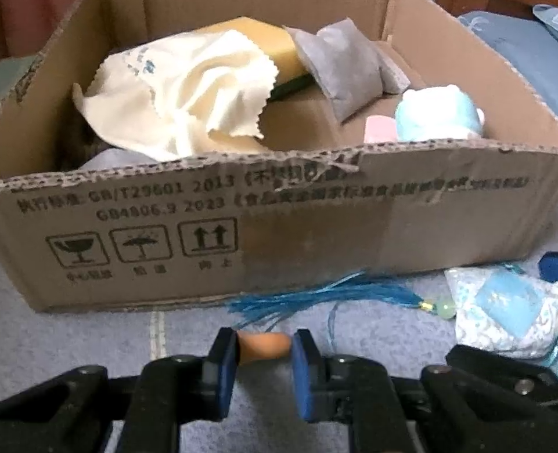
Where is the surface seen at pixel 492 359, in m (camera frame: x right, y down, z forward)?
(0.079, 0.049, 0.141)

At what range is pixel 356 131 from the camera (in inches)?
9.60

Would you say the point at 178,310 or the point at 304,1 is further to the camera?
the point at 304,1

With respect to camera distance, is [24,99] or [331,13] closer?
[24,99]

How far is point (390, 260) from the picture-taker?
18.0cm

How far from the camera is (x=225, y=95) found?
18.4cm

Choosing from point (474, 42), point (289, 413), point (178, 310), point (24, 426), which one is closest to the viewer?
point (24, 426)

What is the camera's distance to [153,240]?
0.480ft

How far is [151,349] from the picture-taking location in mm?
166

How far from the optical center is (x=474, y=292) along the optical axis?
0.596 ft

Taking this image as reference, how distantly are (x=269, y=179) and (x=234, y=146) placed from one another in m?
0.05

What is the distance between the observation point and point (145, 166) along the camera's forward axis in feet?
0.41

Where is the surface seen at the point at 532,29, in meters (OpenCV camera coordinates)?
(0.606, -0.471, 0.825)

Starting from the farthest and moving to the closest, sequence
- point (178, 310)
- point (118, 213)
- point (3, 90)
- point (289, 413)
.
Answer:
1. point (3, 90)
2. point (178, 310)
3. point (289, 413)
4. point (118, 213)

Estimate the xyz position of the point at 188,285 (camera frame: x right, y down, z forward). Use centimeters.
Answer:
(-3.6, 2.4, 17.0)

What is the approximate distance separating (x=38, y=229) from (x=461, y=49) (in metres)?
0.25

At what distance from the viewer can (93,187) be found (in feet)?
0.40

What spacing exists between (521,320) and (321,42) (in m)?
0.19

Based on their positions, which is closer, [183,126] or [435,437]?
[435,437]

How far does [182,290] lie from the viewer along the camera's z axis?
0.17m

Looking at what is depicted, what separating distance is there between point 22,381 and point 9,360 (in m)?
0.01

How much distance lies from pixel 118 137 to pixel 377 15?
0.846 ft

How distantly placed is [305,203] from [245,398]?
0.08 m
